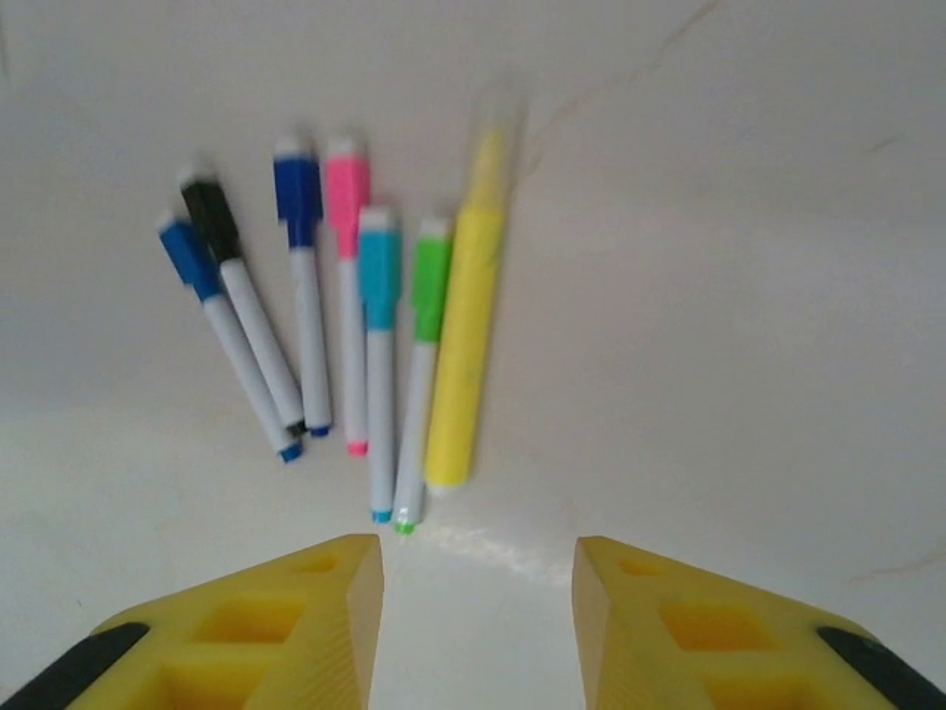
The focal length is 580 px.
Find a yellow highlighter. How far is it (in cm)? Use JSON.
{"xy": [481, 222], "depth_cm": 18.4}
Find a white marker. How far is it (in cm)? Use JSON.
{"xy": [379, 240], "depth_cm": 19.9}
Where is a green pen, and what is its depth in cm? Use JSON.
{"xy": [432, 255], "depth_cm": 19.1}
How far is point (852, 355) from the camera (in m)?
0.161
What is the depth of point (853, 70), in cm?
15.2
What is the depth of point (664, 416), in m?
0.182
